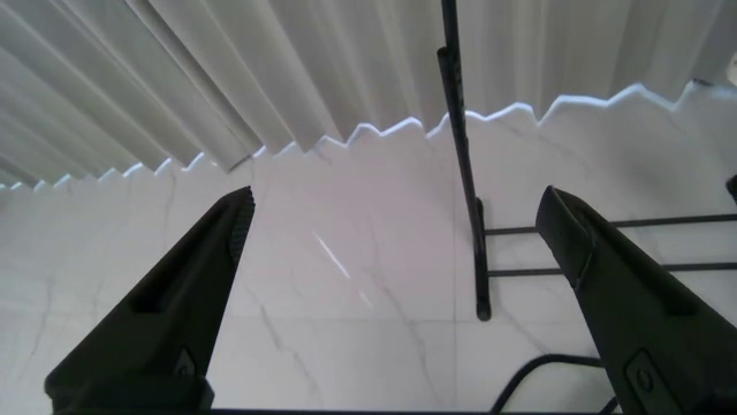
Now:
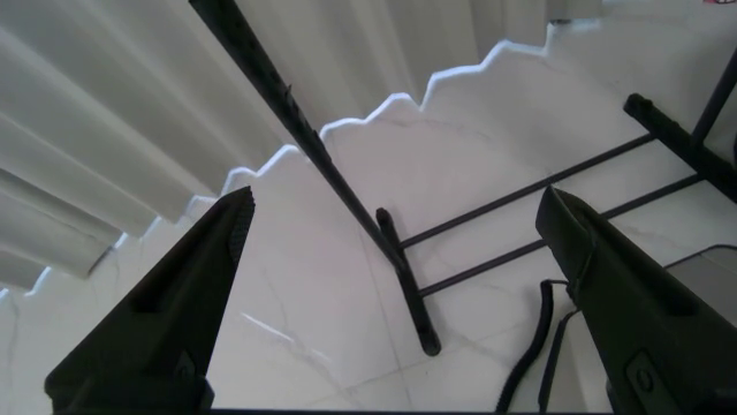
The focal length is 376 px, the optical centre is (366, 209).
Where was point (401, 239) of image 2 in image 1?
[486, 227]
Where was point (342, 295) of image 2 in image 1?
[425, 253]
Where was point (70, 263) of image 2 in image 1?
[221, 157]
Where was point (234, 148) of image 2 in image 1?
[371, 107]
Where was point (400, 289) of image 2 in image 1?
[472, 264]
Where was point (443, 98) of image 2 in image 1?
[563, 120]
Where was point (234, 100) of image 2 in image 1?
[386, 72]
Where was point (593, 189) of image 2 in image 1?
[668, 243]
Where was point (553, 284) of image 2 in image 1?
hidden
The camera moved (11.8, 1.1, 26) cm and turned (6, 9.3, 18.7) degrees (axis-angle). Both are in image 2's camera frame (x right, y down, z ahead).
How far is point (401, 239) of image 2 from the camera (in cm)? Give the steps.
Match in image 1: (486, 227)
Lens distortion: small
Without the rotation = (486, 227) rotated by (-6, -9.3, -18.7) degrees = (429, 236)
Shift in x = 429 − 401 = 28 px
Pixels from centre = 429 − 366 = 63 px
Depth = (focal length × move right − pixels from centre × move ahead) ÷ shift = (376 × 11.8 − 63 × 26) ÷ 28 = (4436.8 − 1638) ÷ 28 = 2798.8 ÷ 28 = 100.0 cm
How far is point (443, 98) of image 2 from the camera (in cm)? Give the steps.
Match in image 1: (563, 120)
Lens distortion: small
Without the rotation = (563, 120) rotated by (-6, -9.3, -18.7) degrees = (459, 120)
Shift in y = 120 − 98 = 22 px
Pixels from centre = 120 − 209 = -89 px
Depth = (focal length × move down − pixels from centre × move ahead) ÷ shift = (376 × 1.1 − (-89) × 26) ÷ 22 = (413.6 − (-2314)) ÷ 22 = 2727.6 ÷ 22 = 124.0 cm
